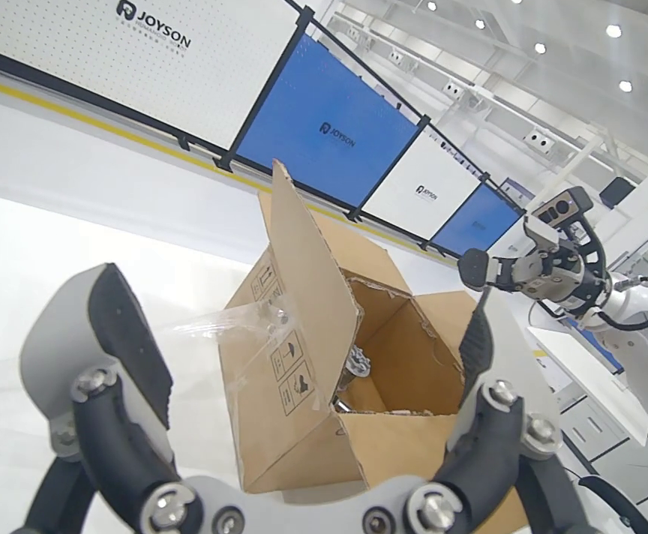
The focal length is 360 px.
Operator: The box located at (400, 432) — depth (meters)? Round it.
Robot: Around 0.32 m.
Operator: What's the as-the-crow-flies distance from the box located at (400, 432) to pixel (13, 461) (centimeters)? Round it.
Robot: Around 33 cm.
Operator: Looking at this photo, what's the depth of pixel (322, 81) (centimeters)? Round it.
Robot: Around 246 cm.
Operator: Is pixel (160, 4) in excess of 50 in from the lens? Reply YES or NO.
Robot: YES.
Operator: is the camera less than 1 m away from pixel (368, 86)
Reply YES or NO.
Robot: NO.
